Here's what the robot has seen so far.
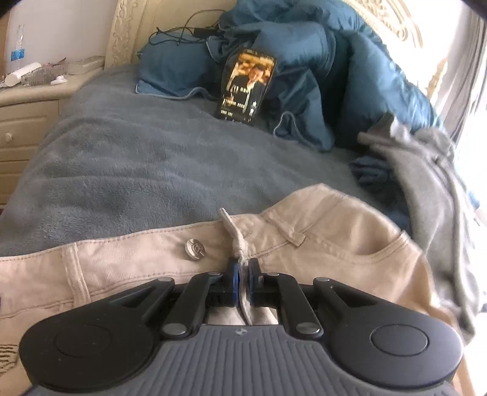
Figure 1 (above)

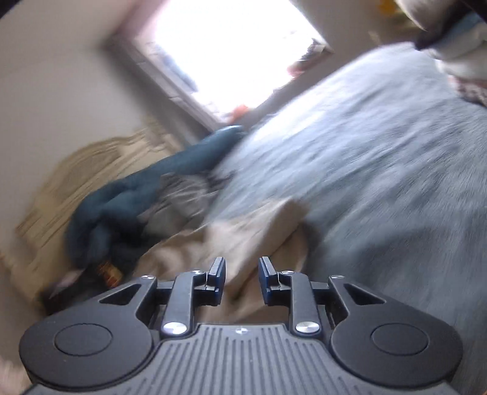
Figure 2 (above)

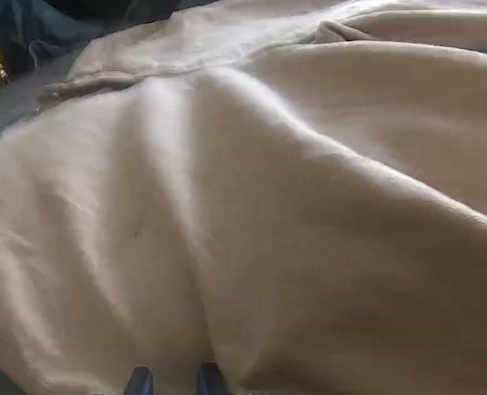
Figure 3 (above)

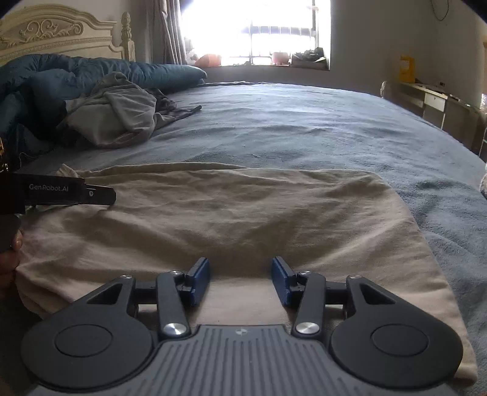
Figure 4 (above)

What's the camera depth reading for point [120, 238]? The distance between the lens and point [120, 238] is 162 millimeters.
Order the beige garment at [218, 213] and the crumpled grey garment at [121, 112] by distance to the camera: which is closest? Between the crumpled grey garment at [121, 112] and the beige garment at [218, 213], the nearer to the camera turns out to be the beige garment.
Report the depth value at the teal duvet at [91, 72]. In this image, the depth of the teal duvet at [91, 72] is roughly 638 millimeters.
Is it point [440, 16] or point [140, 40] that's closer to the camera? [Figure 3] Checking point [440, 16] against point [140, 40], the one with less depth is point [440, 16].
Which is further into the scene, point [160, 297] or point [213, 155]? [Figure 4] Comparing point [213, 155] and point [160, 297], the more distant object is point [213, 155].
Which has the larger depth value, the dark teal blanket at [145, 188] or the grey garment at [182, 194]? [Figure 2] Looking at the dark teal blanket at [145, 188] and the grey garment at [182, 194], the one further back is the dark teal blanket.
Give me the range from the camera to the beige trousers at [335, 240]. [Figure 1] The distance from the camera to the beige trousers at [335, 240] is 156 millimeters.
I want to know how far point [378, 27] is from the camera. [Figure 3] Point [378, 27] sits 267 millimeters from the camera.
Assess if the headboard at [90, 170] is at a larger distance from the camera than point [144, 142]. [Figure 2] nope
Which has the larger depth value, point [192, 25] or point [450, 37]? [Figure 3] Of point [192, 25] and point [450, 37], the one with the larger depth is point [192, 25].
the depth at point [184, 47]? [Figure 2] In camera coordinates, point [184, 47] has a depth of 2107 millimeters.
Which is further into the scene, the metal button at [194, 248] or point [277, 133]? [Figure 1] Between the metal button at [194, 248] and point [277, 133], the more distant from the lens is point [277, 133].
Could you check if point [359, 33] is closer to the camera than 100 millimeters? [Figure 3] nope
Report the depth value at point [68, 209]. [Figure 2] The z-distance from the camera to point [68, 209] is 1127 millimeters.
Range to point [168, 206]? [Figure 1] The camera depth at point [168, 206] is 163 millimeters.
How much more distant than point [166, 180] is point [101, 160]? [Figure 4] The depth offset of point [101, 160] relative to point [166, 180] is 142 millimeters.
